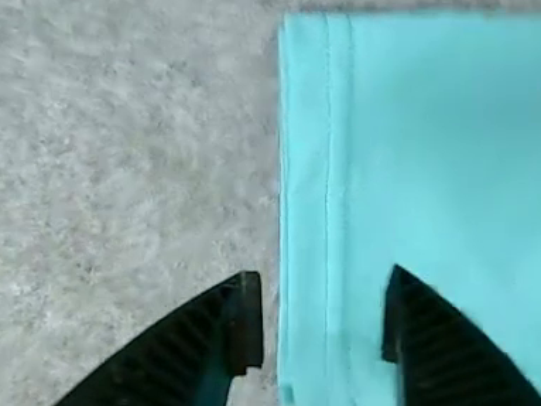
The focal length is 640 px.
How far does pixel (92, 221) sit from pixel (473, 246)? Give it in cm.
Approx. 12.4 cm

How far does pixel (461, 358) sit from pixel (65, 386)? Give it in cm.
Approx. 17.1 cm

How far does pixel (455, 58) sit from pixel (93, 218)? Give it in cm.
Approx. 12.4 cm

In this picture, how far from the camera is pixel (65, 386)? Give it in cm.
Approx. 23.3 cm

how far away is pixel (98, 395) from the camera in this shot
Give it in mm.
Approx. 96 mm

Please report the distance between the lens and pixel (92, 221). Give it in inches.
Approx. 8.3 in

